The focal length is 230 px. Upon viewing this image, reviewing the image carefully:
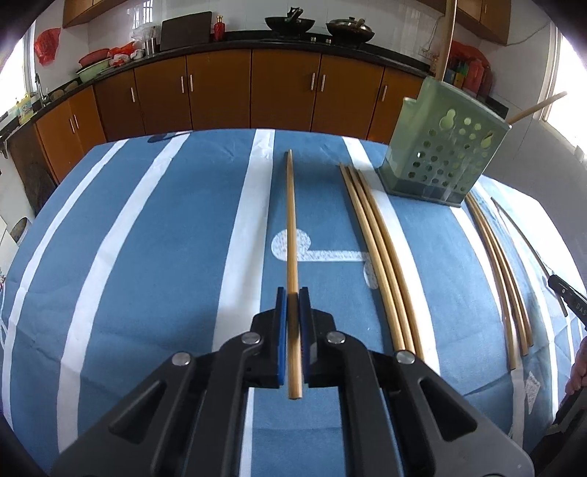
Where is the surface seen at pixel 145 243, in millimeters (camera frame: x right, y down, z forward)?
(-129, 3, 166)

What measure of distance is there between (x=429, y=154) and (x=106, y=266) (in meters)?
0.332

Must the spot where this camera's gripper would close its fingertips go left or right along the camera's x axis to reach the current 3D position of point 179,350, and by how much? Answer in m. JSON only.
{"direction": "left", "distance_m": 0.072}

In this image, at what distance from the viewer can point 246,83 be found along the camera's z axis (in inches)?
40.56

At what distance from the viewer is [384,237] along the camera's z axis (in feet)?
0.635

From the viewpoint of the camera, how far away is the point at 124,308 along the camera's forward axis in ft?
0.418

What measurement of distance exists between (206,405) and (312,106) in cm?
140.9

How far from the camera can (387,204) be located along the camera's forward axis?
23.0 cm

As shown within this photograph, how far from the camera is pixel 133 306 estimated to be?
130 mm

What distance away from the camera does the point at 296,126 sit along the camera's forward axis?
1275mm

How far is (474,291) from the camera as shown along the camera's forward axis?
16.6 centimetres

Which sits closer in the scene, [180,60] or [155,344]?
[155,344]

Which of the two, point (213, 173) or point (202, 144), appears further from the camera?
point (202, 144)

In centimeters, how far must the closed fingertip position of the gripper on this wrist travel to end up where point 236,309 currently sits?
4.1

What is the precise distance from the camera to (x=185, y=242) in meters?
0.172

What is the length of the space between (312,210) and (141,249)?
0.161 m

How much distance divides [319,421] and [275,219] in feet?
0.528

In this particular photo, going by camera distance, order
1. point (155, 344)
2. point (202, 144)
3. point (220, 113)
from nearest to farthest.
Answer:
point (155, 344) < point (202, 144) < point (220, 113)

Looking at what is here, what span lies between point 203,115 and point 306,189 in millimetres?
1302

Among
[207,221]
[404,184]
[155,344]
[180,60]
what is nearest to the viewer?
[155,344]

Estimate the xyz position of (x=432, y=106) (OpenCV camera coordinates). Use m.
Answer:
(0.130, -0.123, 0.152)

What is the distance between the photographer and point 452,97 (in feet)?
0.448

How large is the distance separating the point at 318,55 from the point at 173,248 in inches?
50.15

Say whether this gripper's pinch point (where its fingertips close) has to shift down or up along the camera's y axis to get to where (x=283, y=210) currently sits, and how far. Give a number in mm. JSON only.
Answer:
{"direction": "up", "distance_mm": 62}

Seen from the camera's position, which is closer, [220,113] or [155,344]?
[155,344]

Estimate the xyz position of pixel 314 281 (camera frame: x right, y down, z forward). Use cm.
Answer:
(1.6, 3.1, 16.2)

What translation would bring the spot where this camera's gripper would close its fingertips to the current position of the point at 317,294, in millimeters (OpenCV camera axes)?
(18, 4, 25)
